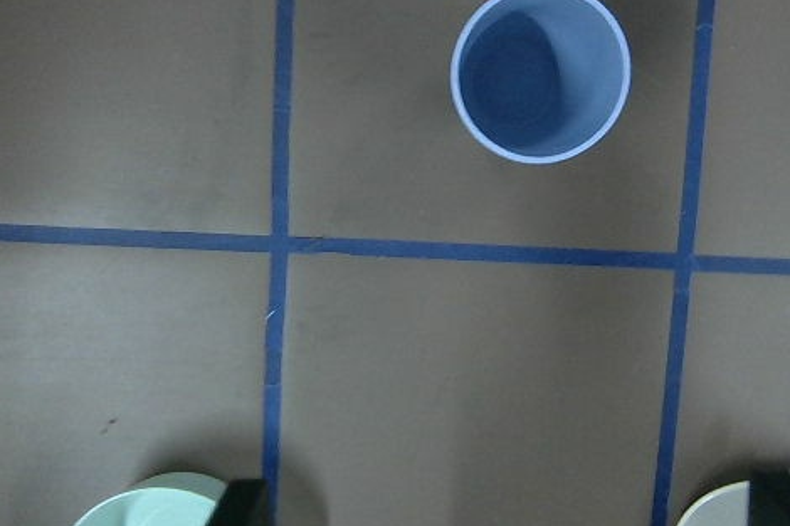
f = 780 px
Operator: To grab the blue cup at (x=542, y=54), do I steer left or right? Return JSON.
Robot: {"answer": "right"}
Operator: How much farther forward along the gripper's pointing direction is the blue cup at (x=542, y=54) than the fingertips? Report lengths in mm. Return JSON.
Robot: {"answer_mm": 289}
